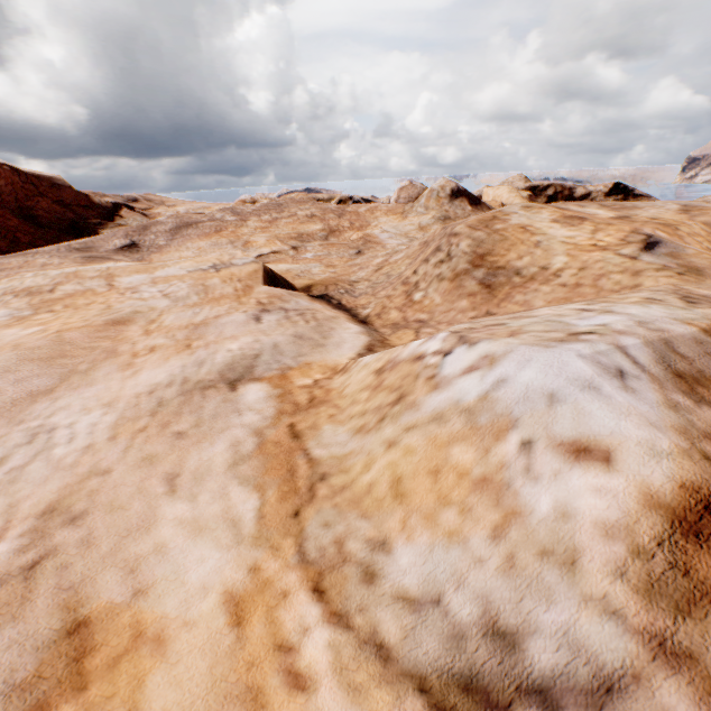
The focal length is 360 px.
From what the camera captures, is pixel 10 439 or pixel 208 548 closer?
pixel 208 548

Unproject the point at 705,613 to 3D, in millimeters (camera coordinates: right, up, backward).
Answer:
(1704, -1256, -1755)

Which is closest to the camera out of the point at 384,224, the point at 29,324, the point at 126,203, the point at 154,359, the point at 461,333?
the point at 461,333

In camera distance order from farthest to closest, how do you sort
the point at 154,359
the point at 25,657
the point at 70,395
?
the point at 154,359, the point at 70,395, the point at 25,657

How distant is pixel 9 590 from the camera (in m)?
2.30

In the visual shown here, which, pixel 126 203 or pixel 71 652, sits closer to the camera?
pixel 71 652

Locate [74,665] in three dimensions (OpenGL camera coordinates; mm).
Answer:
(-1572, -1734, -2009)

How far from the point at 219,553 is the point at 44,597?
3.46ft

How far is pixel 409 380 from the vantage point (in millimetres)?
3325

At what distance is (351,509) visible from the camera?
8.67ft

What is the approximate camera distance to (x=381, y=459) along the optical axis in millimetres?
2802

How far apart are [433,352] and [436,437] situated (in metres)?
1.00

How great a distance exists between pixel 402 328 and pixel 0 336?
6.32 metres

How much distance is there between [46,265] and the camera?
10767mm

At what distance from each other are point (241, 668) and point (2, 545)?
6.77ft

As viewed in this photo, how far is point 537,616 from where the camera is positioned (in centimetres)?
196

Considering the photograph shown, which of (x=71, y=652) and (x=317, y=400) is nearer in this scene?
(x=71, y=652)

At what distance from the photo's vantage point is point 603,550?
1.98 m

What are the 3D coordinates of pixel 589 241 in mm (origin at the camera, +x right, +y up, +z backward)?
(3961, 1930, -6084)

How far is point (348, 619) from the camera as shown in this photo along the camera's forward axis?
216 centimetres

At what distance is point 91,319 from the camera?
6121mm

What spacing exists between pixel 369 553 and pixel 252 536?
2.82 feet

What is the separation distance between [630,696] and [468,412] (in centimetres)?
160
